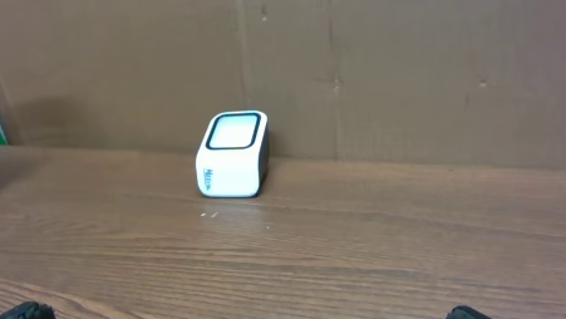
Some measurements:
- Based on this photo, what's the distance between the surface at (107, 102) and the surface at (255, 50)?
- Approx. 34.5 centimetres.
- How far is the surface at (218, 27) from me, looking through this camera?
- Approx. 63.2 centimetres.
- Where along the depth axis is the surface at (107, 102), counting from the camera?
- Approx. 78.2 centimetres.
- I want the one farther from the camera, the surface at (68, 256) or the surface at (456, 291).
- The surface at (68, 256).
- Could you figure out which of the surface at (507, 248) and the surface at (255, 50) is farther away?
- The surface at (255, 50).
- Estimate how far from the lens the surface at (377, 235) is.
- Approx. 45.1 centimetres.
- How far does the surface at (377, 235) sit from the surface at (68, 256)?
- Approx. 36.0 centimetres.
